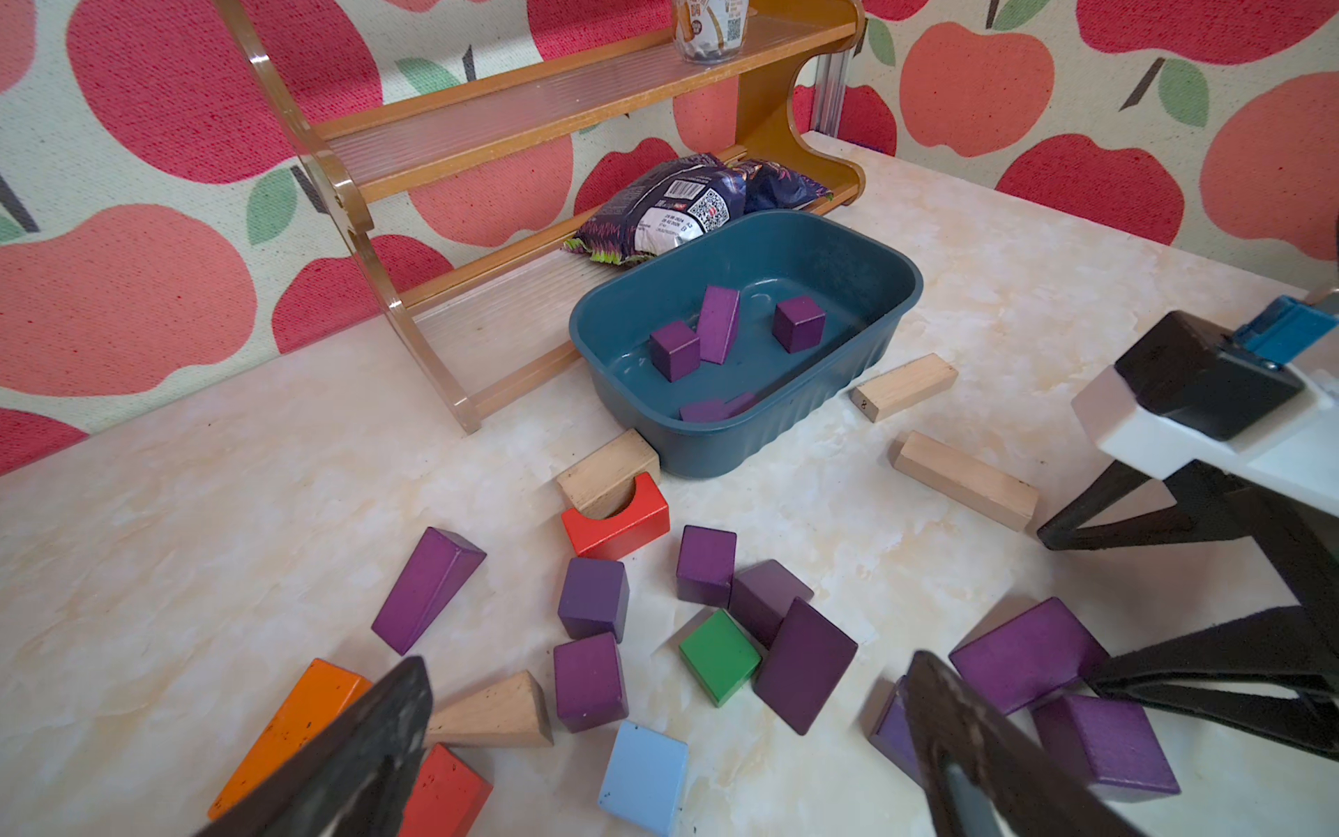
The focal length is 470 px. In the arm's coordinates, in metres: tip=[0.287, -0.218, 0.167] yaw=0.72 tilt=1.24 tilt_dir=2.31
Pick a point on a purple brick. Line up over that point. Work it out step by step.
Purple brick: pixel (592, 681)
Going straight down, the gripper lands at: (681, 782)
Gap right in the image ≈ -0.039 m
Gap up in the image ≈ 0.036 m
Image right, in the arm's axes = (cos(yaw), sin(yaw)) = (cos(0.72), sin(0.72)) = (0.752, 0.659)
Image up, in the arm's axes = (-sin(yaw), cos(yaw)) = (-0.659, 0.752)
Move = gap right * image right + gap up * image up = -0.039 * (0.752, 0.659) + 0.036 * (-0.659, 0.752) = (-0.053, 0.001) m
Goal = tip + move = (0.287, -0.218) + (-0.053, 0.001) = (0.234, -0.217) m
Length of the move = sqrt((-0.053)^2 + 0.001^2) = 0.053 m
Lined up to begin with (within 0.02 m)? 0.053 >= 0.02, so no
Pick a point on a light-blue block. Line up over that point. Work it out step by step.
Light-blue block: pixel (644, 768)
Going straight down, the gripper lands at: (681, 782)
Gap right in the image ≈ -0.014 m
Gap up in the image ≈ 0.005 m
Image right, in the arm's axes = (cos(yaw), sin(yaw)) = (cos(0.72), sin(0.72)) = (0.752, 0.659)
Image up, in the arm's axes = (-sin(yaw), cos(yaw)) = (-0.659, 0.752)
Move = gap right * image right + gap up * image up = -0.014 * (0.752, 0.659) + 0.005 * (-0.659, 0.752) = (-0.014, -0.005) m
Goal = tip + move = (0.287, -0.218) + (-0.014, -0.005) = (0.273, -0.223) m
Length of the move = sqrt((-0.014)^2 + (-0.005)^2) = 0.015 m
Lined up to begin with (within 0.02 m)? 0.015 < 0.02, so yes
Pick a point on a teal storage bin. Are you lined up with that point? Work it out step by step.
Teal storage bin: pixel (733, 443)
Going straight down, the gripper lands at: (681, 782)
Gap right in the image ≈ 0.036 m
Gap up in the image ≈ 0.148 m
Image right, in the arm's axes = (cos(yaw), sin(yaw)) = (cos(0.72), sin(0.72)) = (0.752, 0.659)
Image up, in the arm's axes = (-sin(yaw), cos(yaw)) = (-0.659, 0.752)
Move = gap right * image right + gap up * image up = 0.036 * (0.752, 0.659) + 0.148 * (-0.659, 0.752) = (-0.070, 0.135) m
Goal = tip + move = (0.287, -0.218) + (-0.070, 0.135) = (0.217, -0.083) m
Length of the move = sqrt((-0.070)^2 + 0.135^2) = 0.152 m
Lined up (within 0.02 m)? 0.152 >= 0.02, so no
